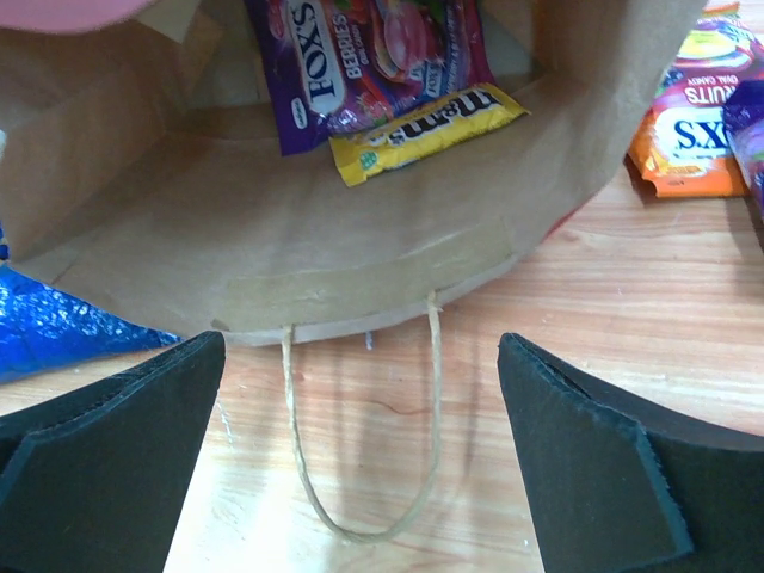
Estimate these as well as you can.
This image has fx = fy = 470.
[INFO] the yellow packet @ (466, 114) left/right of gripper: right
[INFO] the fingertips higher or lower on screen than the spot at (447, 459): higher
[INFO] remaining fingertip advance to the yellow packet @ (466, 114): 21.9 cm
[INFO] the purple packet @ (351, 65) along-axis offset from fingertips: 27.9 cm
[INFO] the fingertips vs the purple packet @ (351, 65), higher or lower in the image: lower
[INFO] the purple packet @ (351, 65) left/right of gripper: left
